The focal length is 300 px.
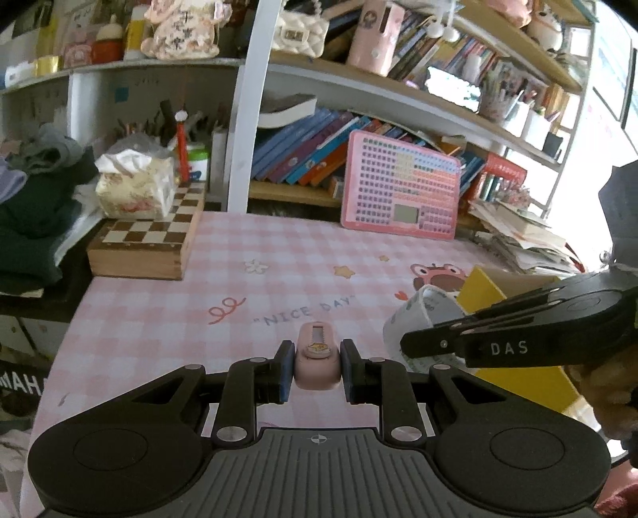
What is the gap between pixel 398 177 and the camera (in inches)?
24.65

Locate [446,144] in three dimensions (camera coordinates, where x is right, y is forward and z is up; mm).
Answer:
(341, 697, 352)

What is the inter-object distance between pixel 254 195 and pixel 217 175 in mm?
98

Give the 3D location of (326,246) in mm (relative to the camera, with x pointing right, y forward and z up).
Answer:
(12, 537, 52)

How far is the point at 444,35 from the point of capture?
0.39 metres

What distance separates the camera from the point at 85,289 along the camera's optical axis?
310 mm

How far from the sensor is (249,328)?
336 mm

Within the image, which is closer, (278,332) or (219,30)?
(278,332)

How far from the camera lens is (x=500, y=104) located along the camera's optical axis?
0.55 meters

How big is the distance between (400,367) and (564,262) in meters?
0.85

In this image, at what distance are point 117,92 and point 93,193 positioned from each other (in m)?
0.46

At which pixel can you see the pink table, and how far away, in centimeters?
[170,307], 33.1 centimeters

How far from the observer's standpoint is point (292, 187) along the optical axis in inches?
25.20

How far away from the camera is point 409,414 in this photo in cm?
6.6

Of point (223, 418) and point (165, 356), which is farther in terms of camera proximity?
point (165, 356)

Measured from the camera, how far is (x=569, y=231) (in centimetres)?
114.6

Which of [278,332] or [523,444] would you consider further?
[278,332]

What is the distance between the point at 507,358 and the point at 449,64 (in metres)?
0.73
